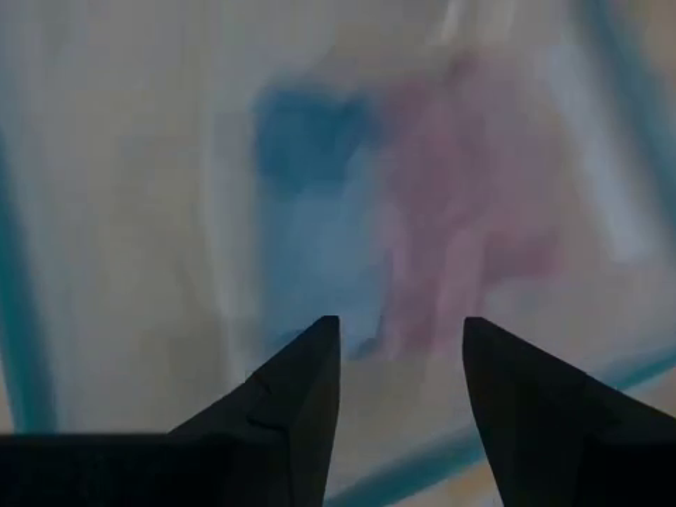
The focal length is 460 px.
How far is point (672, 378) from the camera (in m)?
0.252
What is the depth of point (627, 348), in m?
0.246
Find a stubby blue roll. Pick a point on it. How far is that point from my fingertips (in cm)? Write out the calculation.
Where the fingertips would meet: pixel (403, 337), depth ≈ 11.0 cm
Stubby blue roll: pixel (321, 259), depth ≈ 20.1 cm
Ahead = object depth - fingertip depth = 20.1 - 11.0 = 9.1 cm
Right of the fingertips ≈ -2.7 cm
Down from the fingertips ≈ -1.8 cm
Total distance = √(ahead² + right² + down²) = √(9.1² + (-2.7)² + (-1.8)²) = 9.7 cm
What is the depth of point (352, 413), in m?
0.192
